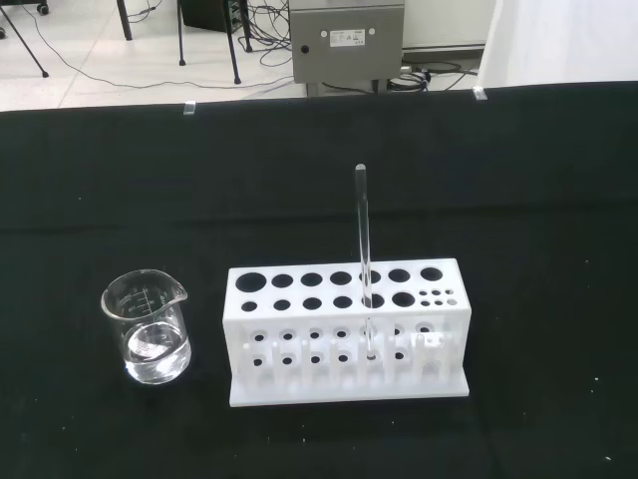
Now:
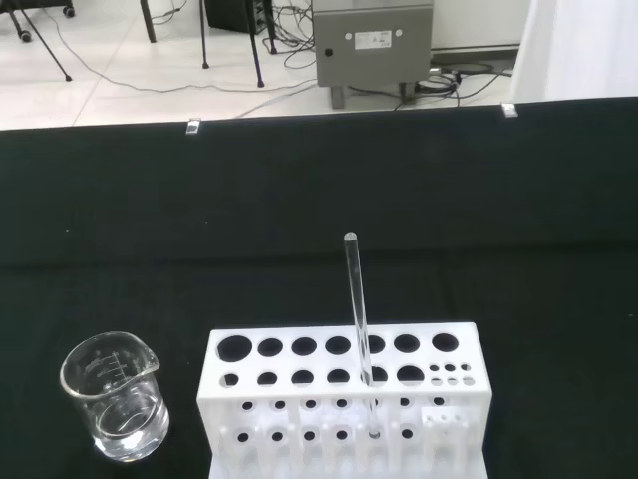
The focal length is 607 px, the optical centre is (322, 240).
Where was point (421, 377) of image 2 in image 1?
[412, 300]
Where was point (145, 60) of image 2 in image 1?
[121, 57]
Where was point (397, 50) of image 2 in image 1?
[370, 48]
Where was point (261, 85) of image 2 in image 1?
[238, 82]
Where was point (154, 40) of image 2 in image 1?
[130, 38]
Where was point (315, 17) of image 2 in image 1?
[291, 15]
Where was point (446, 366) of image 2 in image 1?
[432, 292]
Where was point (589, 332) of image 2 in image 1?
[551, 275]
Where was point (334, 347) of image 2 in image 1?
[337, 280]
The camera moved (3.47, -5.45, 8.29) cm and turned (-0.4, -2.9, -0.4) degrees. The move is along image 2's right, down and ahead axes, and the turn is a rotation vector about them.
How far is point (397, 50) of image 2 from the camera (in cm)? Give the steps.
Same point in image 1: (370, 48)
Lens distortion: small
With the camera's turn undone = (370, 48) rotated by (0.4, 2.9, 0.4) degrees = (403, 43)
Parallax in y = 43 − 50 = -7 px, too small to triangulate
Depth ≈ 234.3 cm
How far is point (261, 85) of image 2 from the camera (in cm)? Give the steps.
Same point in image 1: (238, 82)
Lens distortion: small
With the camera's turn undone = (238, 82) rotated by (0.4, 2.9, 0.4) degrees = (270, 78)
Parallax in x = 270 − 261 = 9 px, too small to triangulate
Depth ≈ 272.3 cm
